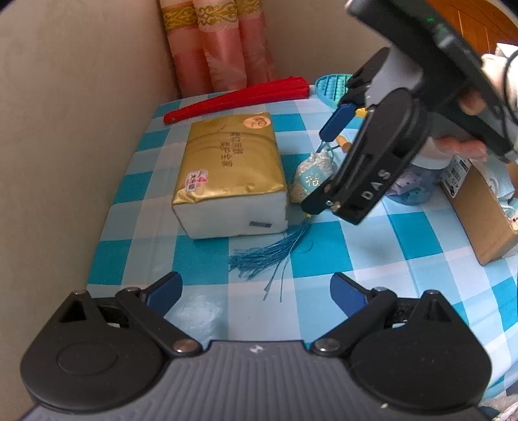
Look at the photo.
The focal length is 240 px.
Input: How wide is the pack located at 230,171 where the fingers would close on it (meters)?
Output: ~0.092 m.
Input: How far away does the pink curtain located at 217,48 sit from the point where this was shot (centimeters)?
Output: ~43.0 cm.
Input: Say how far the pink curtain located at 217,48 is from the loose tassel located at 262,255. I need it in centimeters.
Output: ~46.7 cm.
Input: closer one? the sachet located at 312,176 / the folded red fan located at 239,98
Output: The sachet.
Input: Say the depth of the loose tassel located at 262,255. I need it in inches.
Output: ~8.6 in.
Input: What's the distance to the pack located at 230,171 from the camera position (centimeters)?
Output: ~20.2 cm.
